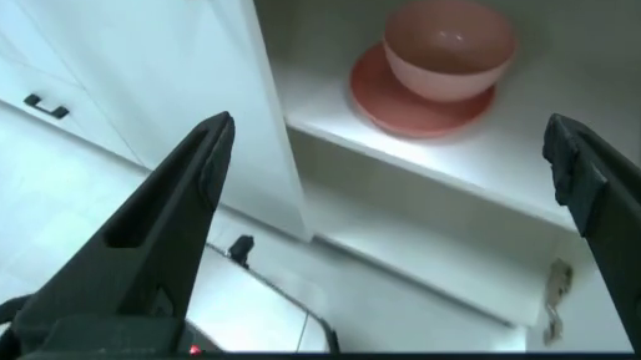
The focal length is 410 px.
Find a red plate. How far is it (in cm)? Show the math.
Pixel: (417, 105)
Endpoints: (351, 76), (471, 120)
Apparent span = √((471 − 351)² + (120 − 76)²) = 128 px
Physical span ≈ 14.4 cm
Depth = focal length × physical span ÷ apparent span = 410 × 14.4 ÷ 128 = 46.1 cm
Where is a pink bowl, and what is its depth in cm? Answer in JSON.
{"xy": [448, 46], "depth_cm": 48.7}
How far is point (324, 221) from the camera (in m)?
0.691
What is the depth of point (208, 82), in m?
0.439
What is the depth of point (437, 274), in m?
0.625
